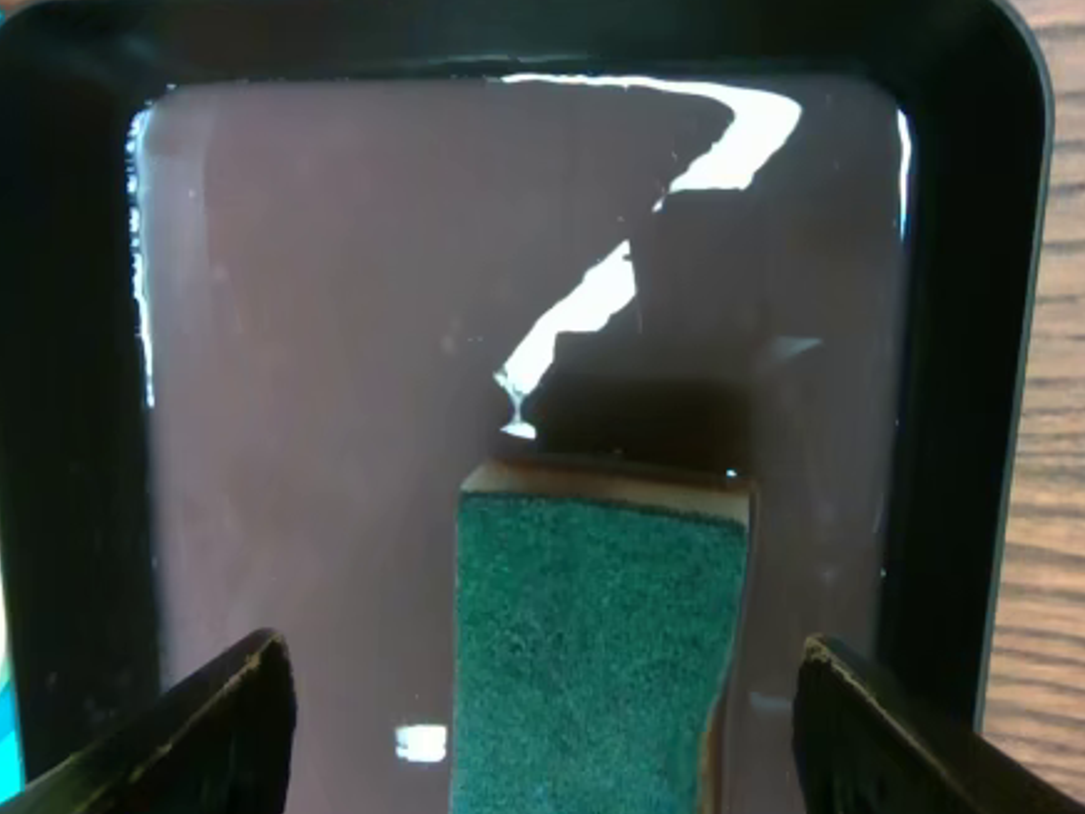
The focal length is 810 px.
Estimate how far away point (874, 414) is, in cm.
16.5
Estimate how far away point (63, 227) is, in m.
0.171
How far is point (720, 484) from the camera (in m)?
0.166
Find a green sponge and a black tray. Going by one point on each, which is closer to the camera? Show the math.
Green sponge: pixel (600, 556), depth: about 15.1 cm
Black tray: pixel (892, 21), depth: about 13.1 cm
Comparison: 13.1 < 15.1
Answer: black tray
